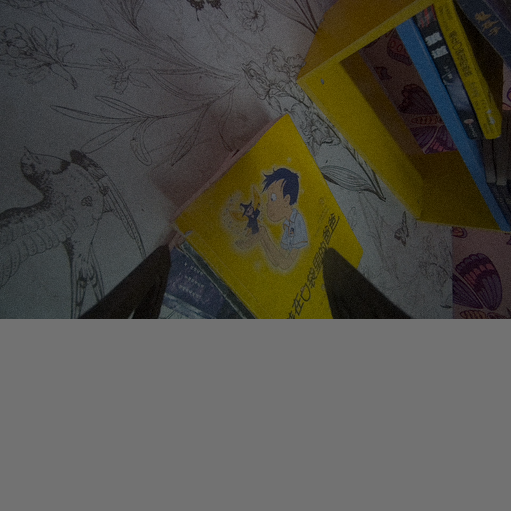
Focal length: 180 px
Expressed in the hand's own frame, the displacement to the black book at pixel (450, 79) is 247 mm to the right, 68 mm up and 164 mm forward.
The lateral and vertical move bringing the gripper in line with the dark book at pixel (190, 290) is 49 mm to the left and 87 mm down.
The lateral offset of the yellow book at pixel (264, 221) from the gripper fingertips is 20 mm to the right.
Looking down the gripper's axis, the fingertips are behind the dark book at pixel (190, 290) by 33 mm.
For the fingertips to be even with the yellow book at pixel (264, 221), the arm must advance 66 mm.
